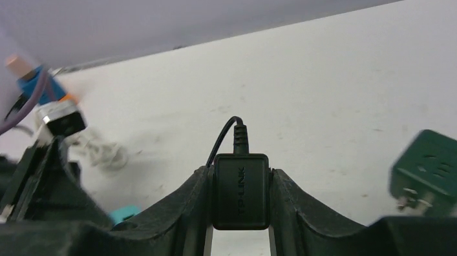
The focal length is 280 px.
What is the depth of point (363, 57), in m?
0.428
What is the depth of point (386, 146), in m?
0.328
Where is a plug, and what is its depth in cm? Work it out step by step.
Pixel: (437, 167)
Endpoints: (410, 207), (455, 140)
Apparent size = √((455 − 410)² + (207 − 140)²) = 81 px
Actual size ≈ 7.3 cm
Depth = focal length × actual size / apparent size = 280 × 7.3 / 81 = 25.2 cm
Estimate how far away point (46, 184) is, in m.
0.290
